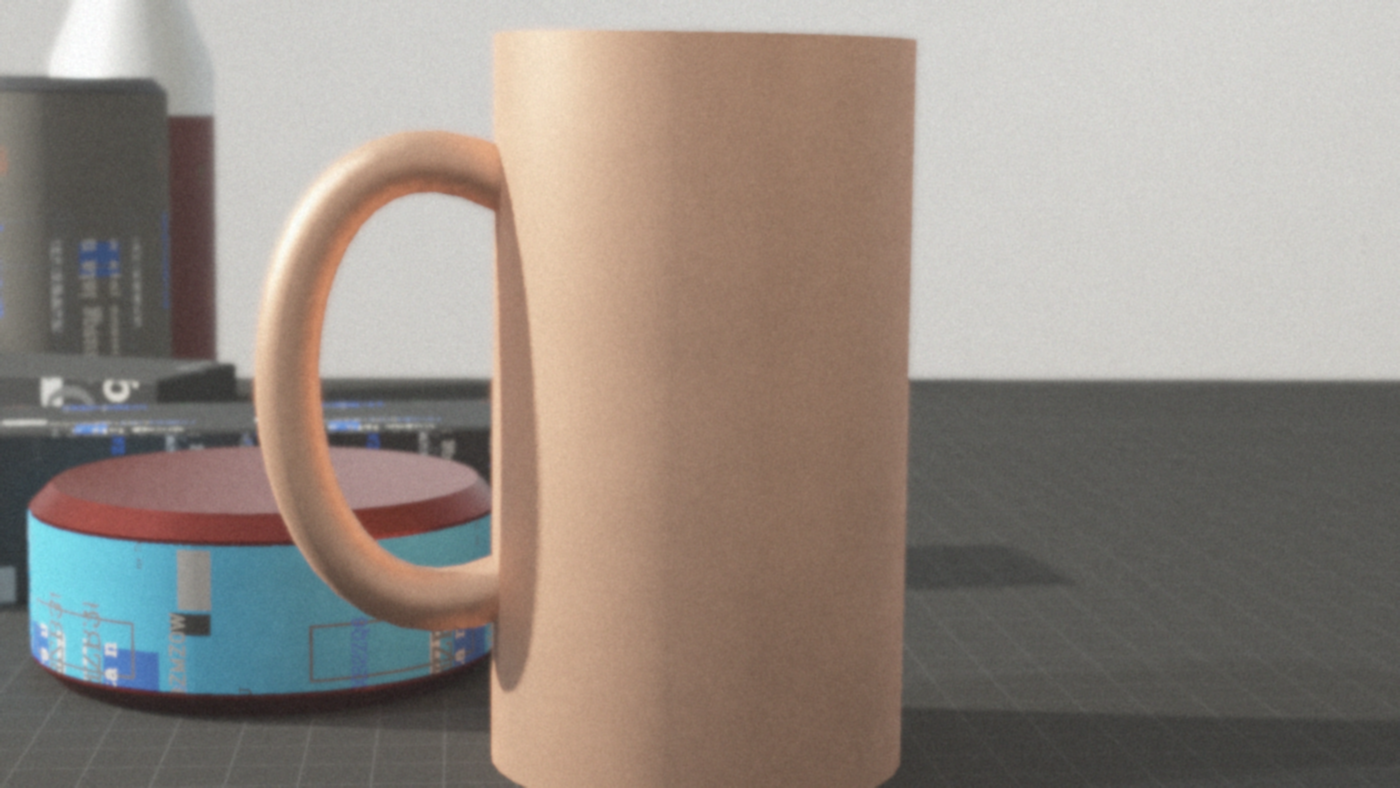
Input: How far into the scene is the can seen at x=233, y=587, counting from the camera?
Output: Close to 39.1 centimeters.
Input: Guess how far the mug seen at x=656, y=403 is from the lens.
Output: Approximately 34.0 centimeters.
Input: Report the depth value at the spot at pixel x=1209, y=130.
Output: The spot at pixel x=1209, y=130 sits about 268.0 centimeters away.
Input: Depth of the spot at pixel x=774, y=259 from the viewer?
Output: It's roughly 33.8 centimeters from the lens.
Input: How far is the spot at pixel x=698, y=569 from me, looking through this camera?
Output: I'd say 34.2 centimeters.
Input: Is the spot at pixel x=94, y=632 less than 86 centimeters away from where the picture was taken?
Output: yes
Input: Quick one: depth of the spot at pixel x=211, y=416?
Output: That's 50.6 centimeters.
